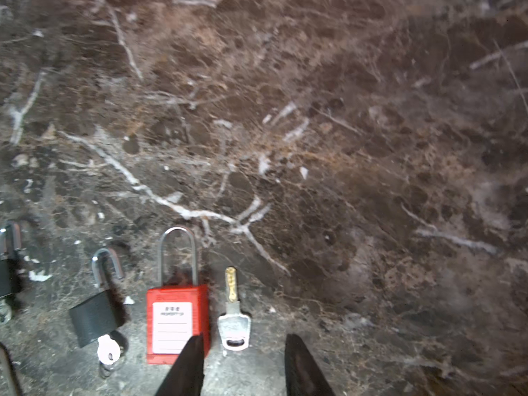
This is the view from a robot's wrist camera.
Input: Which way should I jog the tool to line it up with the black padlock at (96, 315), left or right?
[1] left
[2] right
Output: 1
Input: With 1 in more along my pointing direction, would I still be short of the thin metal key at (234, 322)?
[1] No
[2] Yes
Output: 2
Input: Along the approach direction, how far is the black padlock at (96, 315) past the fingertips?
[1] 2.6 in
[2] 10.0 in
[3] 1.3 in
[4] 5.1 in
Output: 1
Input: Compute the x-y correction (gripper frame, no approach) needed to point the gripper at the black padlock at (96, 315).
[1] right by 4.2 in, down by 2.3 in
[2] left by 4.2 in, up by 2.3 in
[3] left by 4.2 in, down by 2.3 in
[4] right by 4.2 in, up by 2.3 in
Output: 3
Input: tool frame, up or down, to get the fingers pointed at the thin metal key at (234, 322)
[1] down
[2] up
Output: 1
